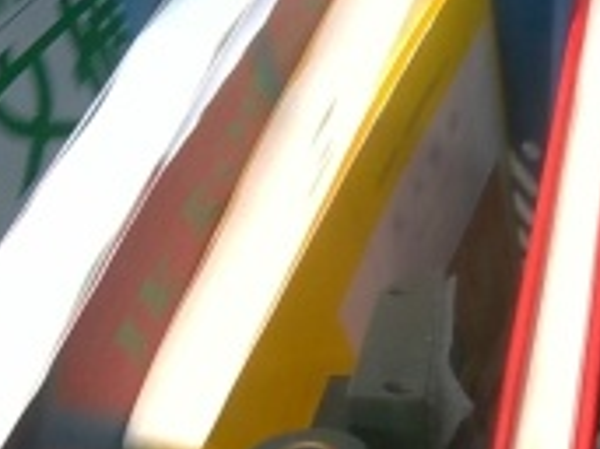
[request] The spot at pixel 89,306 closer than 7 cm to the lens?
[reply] no
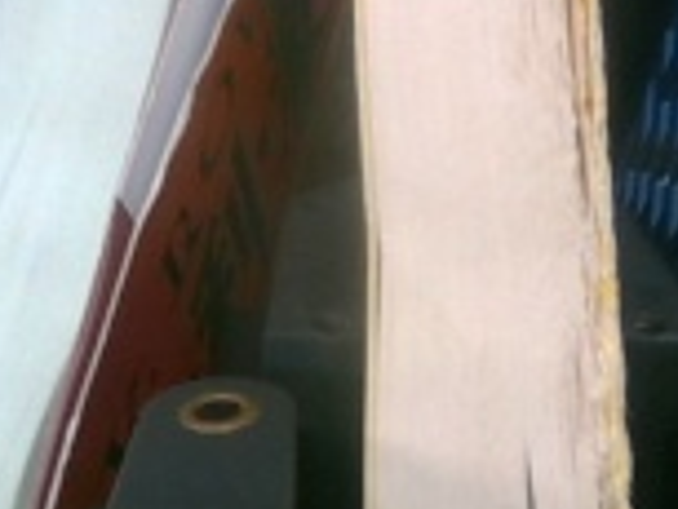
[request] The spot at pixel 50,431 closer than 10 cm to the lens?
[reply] yes
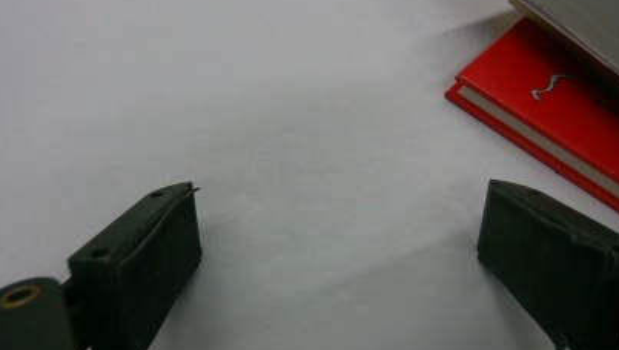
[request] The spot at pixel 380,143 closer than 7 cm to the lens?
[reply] no
